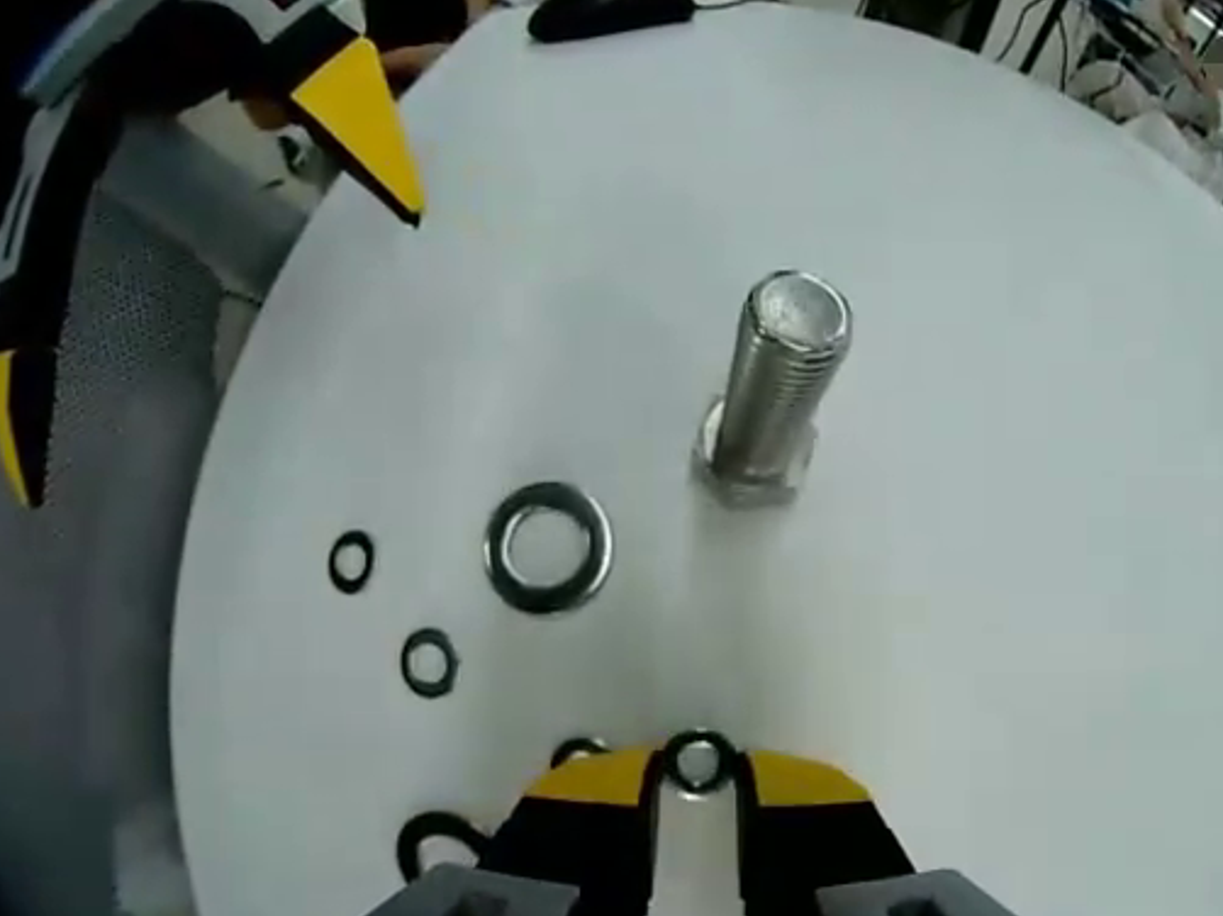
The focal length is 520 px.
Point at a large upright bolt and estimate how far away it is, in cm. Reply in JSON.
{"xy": [768, 395], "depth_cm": 9.2}
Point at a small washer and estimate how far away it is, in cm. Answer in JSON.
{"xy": [700, 758], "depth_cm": 12.1}
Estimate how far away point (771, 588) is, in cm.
13.2
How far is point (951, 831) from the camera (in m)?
0.115
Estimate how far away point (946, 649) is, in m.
0.128
